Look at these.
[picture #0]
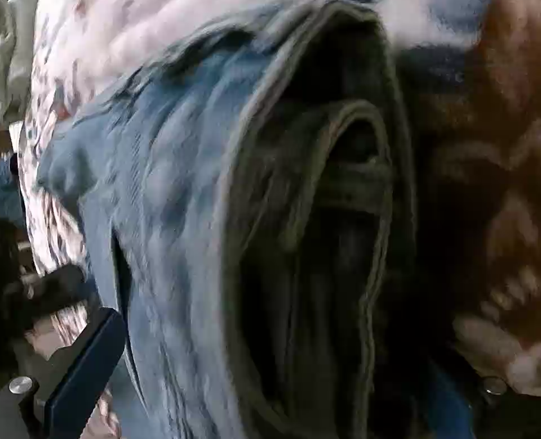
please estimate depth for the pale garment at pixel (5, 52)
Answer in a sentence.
The depth is 0.610m.
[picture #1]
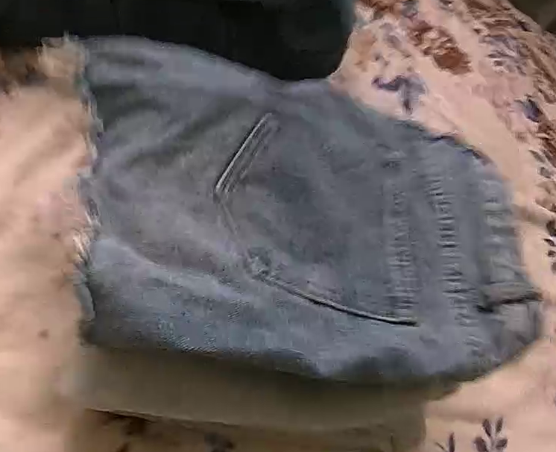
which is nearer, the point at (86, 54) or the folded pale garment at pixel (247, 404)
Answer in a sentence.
The nearer one is the folded pale garment at pixel (247, 404).
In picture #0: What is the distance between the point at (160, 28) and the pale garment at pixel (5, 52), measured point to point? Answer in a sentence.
I'd say 0.736m.
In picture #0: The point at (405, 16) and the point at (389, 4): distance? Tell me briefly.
Around 0.009m, point to point.
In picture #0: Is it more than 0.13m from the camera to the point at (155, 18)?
Yes.
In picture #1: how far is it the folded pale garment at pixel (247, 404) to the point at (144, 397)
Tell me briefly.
About 0.059m.
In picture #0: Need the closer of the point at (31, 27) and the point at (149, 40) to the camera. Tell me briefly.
Going with the point at (149, 40).
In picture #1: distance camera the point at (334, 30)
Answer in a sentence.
The point at (334, 30) sits about 0.479m away.
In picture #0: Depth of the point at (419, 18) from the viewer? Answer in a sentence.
Its depth is about 0.113m.
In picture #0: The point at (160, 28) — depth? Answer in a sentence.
The depth is 0.234m.
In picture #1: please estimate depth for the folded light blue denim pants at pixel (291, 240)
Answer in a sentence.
It's 0.279m away.
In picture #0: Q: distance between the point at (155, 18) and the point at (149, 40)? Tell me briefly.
roughly 0.019m
